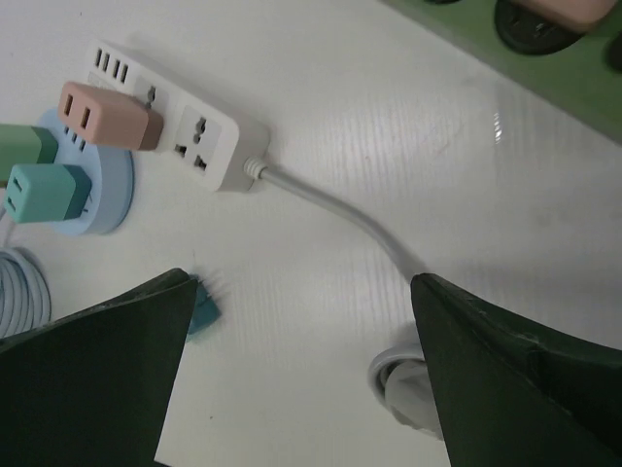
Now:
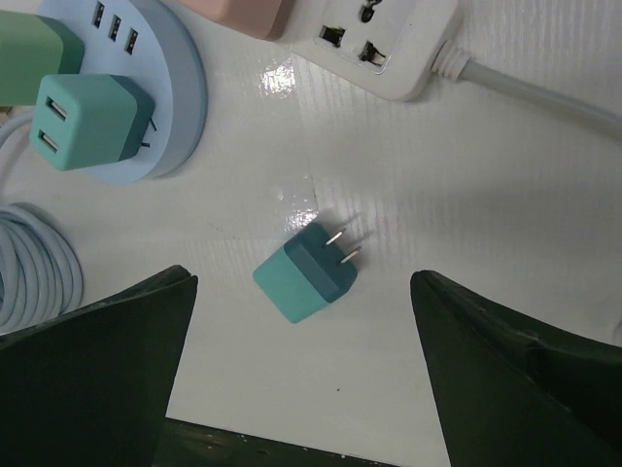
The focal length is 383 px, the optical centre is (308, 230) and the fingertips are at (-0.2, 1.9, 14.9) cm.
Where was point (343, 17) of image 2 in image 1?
[185, 140]
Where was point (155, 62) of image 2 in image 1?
[94, 158]
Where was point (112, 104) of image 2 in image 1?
[56, 183]
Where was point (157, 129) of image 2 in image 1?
[93, 201]
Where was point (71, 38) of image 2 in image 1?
[50, 140]
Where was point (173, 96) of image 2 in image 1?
[102, 180]
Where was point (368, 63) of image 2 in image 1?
[198, 168]
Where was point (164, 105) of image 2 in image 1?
[96, 185]
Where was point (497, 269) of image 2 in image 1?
[303, 320]
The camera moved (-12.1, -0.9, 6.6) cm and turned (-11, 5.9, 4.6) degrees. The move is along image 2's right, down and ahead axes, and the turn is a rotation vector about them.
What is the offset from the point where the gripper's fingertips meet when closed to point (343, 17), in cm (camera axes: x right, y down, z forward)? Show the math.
In image 1: (185, 140)
Lens distortion: small
Without the rotation = (185, 140) rotated by (11, -5.9, -4.6) degrees = (119, 65)
Shift in x = 119 - 343 = -224 px
Pixels from centre = 119 - 308 = -189 px
Depth = (focal length * move right - pixels from centre * move ahead) / shift = (383 * (-12.1) - (-189) * 6.6) / (-224) = (-4634.3 - (-1247.4)) / (-224) = -3386.9 / (-224) = 15.1 cm
Right of the camera = (x - centre x) * depth / focal length = (343 - 308) * 15.1 / 383 = 1.4 cm
Down from the camera = (y - centre y) * depth / focal length = (17 - 230) * 15.1 / 383 = -8.4 cm
Offset = (right, down, depth) - fingertips = (1.4, -8.4, 15.1) - (-0.2, 1.9, 14.9) = (1.6, -10.3, 0.2) cm
Is that point where the fingertips would close? no
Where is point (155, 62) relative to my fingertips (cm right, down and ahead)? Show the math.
In image 1: (94, 158)
Lens distortion: small
Without the rotation = (94, 158) rotated by (11, -5.9, -4.6) degrees = (16, 92)
Shift in x = 16 - 155 = -139 px
Pixels from centre = 16 - 308 = -292 px
Depth = (focal length * move right - pixels from centre * move ahead) / shift = (383 * (-12.1) - (-292) * 6.6) / (-139) = (-4634.3 - (-1927.2)) / (-139) = -2707.1 / (-139) = 19.5 cm
Right of the camera = (x - centre x) * depth / focal length = (155 - 308) * 19.5 / 383 = -7.8 cm
Down from the camera = (y - centre y) * depth / focal length = (62 - 230) * 19.5 / 383 = -8.6 cm
Offset = (right, down, depth) - fingertips = (-7.8, -8.6, 19.5) - (-0.2, 1.9, 14.9) = (-7.6, -10.5, 4.6) cm
Is that point where the fingertips would close? no
